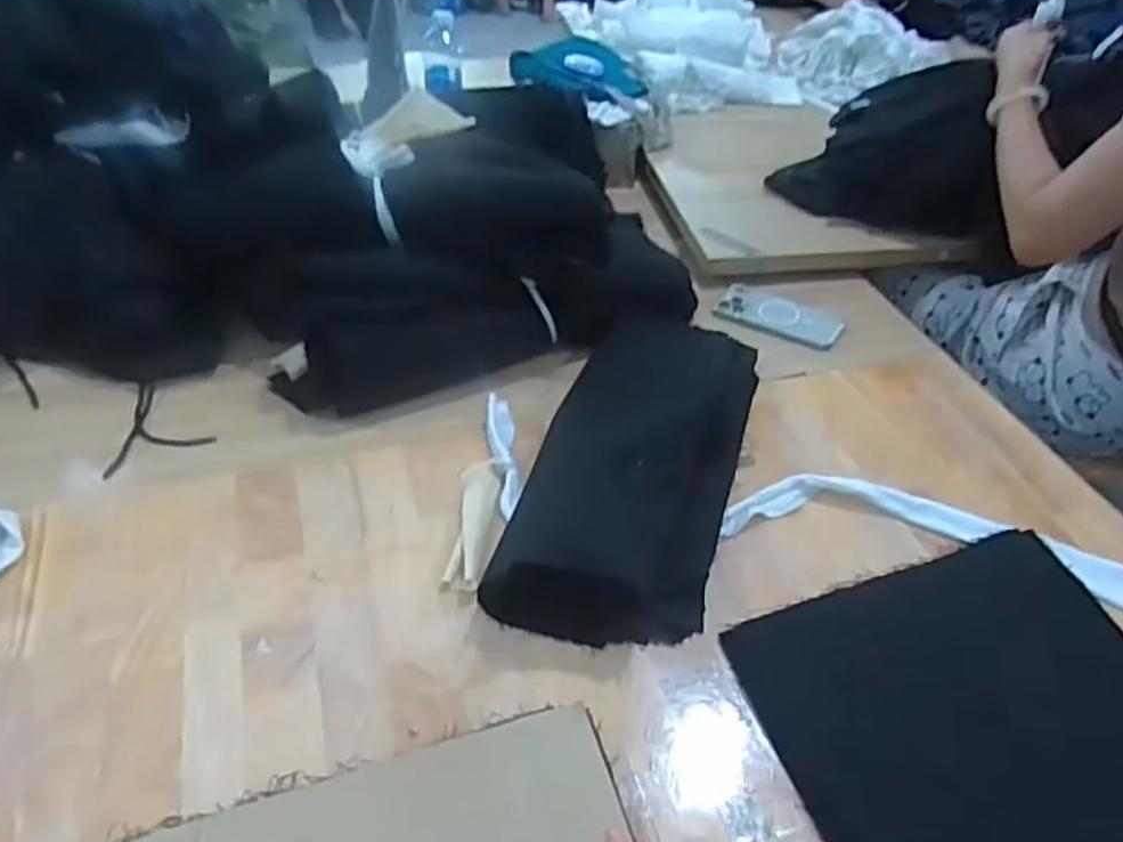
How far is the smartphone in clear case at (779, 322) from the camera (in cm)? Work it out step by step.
Opposite edges: (719, 298), (840, 335)
Real size ~ 16.3 cm
Size in pixels = sqrt((840 - 719)**2 + (335 - 298)**2) = 127 px
Focal length ~ 800 px
Distance = focal length * real size / size in pixels = 800 * 16.3 / 127 = 102.7 cm
